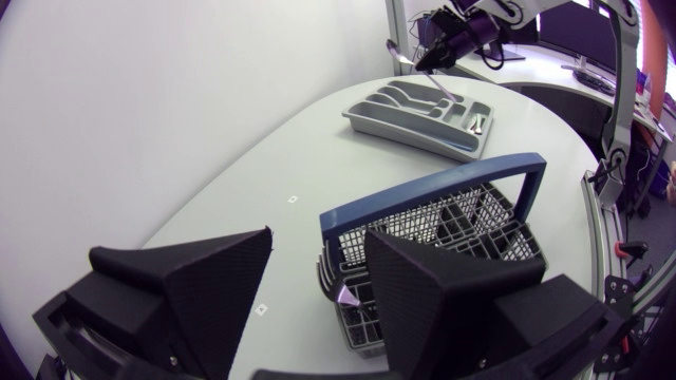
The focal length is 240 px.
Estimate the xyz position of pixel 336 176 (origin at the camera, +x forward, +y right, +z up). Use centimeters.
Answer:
(51.2, 1.8, -1.0)

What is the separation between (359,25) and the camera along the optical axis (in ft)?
3.239

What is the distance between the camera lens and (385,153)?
54.0 centimetres

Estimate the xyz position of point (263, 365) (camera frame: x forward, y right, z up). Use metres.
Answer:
(0.238, -0.088, -0.264)

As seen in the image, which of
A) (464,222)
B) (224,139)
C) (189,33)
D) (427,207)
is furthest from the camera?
(224,139)

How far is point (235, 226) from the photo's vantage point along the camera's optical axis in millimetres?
455

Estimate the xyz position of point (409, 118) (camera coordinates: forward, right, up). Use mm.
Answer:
(571, 205, 135)

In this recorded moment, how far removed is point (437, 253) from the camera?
6.3cm

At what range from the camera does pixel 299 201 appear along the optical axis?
478 millimetres

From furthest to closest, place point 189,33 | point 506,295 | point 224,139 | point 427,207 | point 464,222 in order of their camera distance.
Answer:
point 224,139, point 189,33, point 427,207, point 464,222, point 506,295

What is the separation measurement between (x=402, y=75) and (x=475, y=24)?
0.672 metres

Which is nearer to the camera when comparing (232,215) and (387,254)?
(387,254)

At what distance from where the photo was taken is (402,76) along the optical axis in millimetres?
929

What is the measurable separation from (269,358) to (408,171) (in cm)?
42.3

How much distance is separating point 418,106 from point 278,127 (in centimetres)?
45.5

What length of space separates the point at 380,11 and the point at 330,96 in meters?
0.728

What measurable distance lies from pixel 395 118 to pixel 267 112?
1.290 feet

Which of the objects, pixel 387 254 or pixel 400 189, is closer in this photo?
pixel 387 254

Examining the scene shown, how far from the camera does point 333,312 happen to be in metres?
0.291

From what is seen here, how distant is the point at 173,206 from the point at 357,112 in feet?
1.841

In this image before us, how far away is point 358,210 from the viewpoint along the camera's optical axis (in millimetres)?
150

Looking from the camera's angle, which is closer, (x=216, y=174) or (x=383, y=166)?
(x=383, y=166)

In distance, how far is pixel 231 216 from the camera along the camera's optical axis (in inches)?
18.80
